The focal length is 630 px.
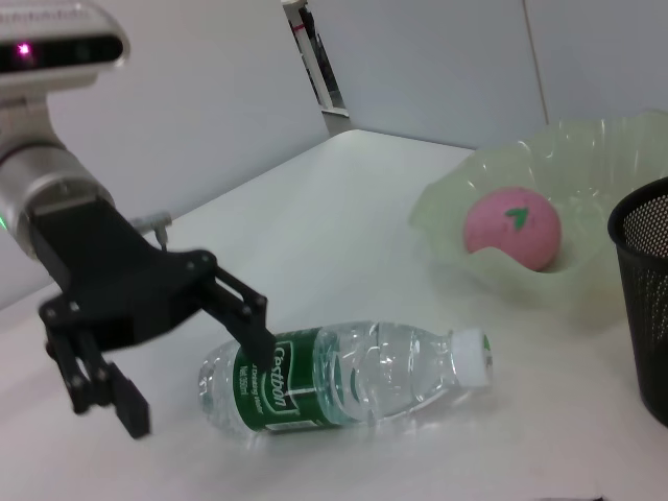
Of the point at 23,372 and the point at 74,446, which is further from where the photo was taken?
the point at 23,372

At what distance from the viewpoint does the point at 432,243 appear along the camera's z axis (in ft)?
1.529

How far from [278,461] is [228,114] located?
0.586 m

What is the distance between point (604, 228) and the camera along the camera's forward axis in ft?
1.596

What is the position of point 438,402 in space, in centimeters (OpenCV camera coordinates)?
(6.0, 9.2, 38.9)

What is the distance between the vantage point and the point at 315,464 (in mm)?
378

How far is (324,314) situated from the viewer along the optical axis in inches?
20.57

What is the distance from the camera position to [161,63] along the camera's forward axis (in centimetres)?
80.7

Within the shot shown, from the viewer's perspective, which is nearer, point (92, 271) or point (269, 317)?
point (92, 271)

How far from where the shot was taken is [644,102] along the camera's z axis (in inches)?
19.80

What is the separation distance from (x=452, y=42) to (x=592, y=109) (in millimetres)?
172

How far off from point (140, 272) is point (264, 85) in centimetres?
60.4

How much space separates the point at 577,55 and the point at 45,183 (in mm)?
422

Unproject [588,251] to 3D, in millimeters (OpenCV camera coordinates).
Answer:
(183, -1, 471)

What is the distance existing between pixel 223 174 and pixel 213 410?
544 millimetres

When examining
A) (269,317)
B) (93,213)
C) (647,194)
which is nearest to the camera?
(647,194)

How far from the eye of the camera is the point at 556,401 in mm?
358

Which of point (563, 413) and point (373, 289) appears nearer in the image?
point (563, 413)

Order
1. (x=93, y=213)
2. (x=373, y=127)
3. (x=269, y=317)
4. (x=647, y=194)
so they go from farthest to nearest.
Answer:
(x=373, y=127) > (x=269, y=317) > (x=93, y=213) > (x=647, y=194)

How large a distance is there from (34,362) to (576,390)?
51.0cm

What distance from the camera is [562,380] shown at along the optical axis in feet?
1.215

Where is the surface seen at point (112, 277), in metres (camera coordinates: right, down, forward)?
(-0.117, 0.013, 0.326)

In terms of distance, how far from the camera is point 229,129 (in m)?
0.877
